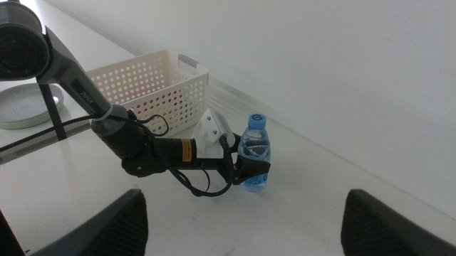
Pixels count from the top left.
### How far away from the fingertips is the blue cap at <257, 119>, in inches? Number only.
17.6

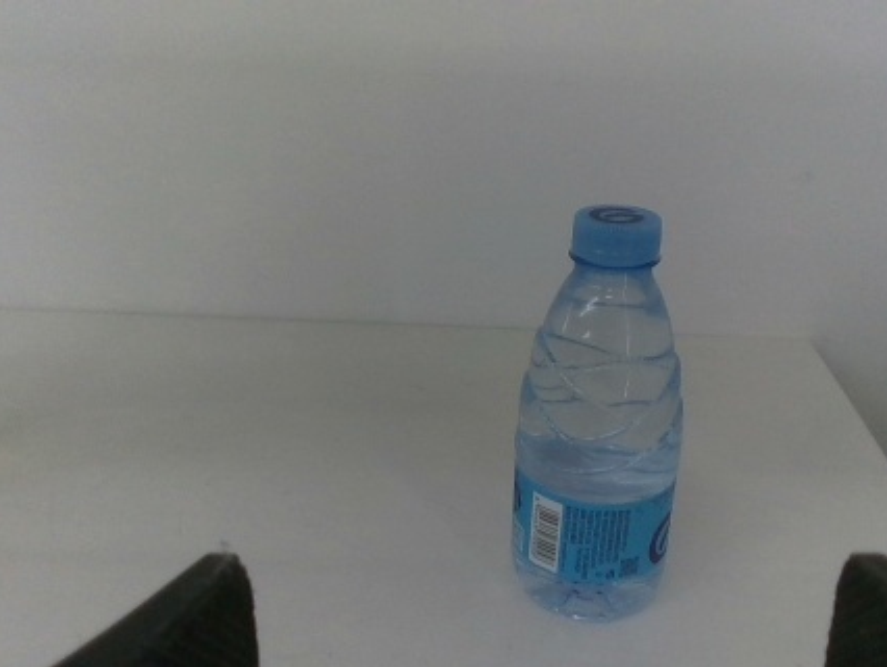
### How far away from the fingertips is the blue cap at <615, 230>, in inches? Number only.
8.9

